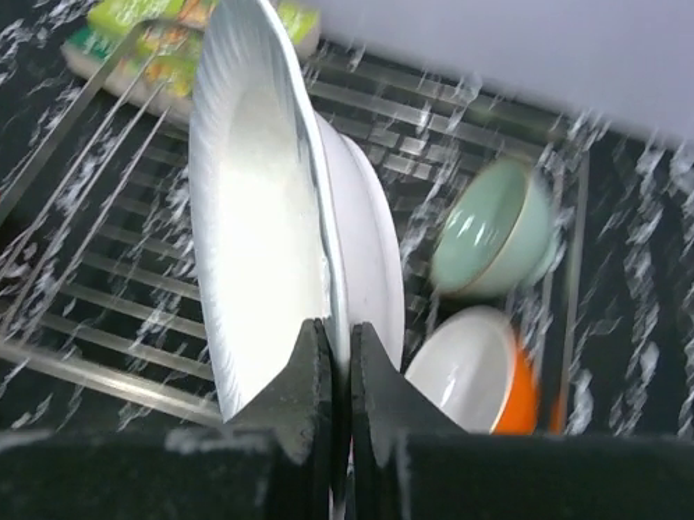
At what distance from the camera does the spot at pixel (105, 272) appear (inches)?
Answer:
Estimated at 18.8 inches.
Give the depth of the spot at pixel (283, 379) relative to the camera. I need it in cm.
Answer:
About 10.1 centimeters.
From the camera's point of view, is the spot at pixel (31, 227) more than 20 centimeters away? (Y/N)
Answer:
Y.
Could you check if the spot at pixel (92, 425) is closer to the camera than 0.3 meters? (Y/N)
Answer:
N.
